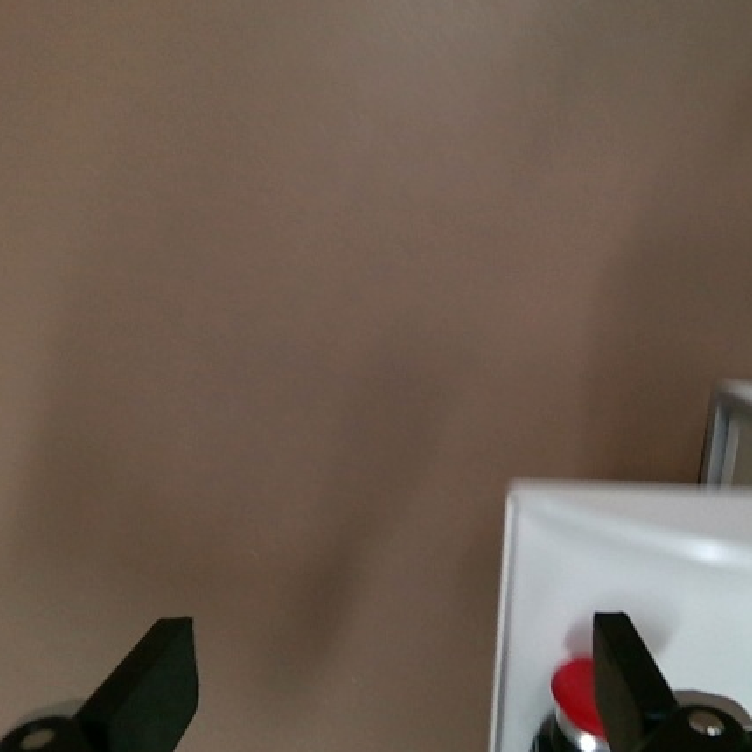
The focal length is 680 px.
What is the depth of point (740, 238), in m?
0.370
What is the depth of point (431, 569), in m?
0.427
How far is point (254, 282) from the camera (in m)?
0.383
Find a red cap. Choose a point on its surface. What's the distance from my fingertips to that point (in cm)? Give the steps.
Where the fingertips would meet: pixel (394, 627), depth ≈ 16.4 cm
Red cap: pixel (572, 682), depth ≈ 24.4 cm
Ahead = object depth - fingertip depth = 24.4 - 16.4 = 8.0 cm
Right of the fingertips ≈ 5.9 cm
Down from the fingertips ≈ 5.0 cm
Distance = sqrt(ahead^2 + right^2 + down^2) = sqrt(8.0^2 + 5.9^2 + 5.0^2) = 11.1 cm
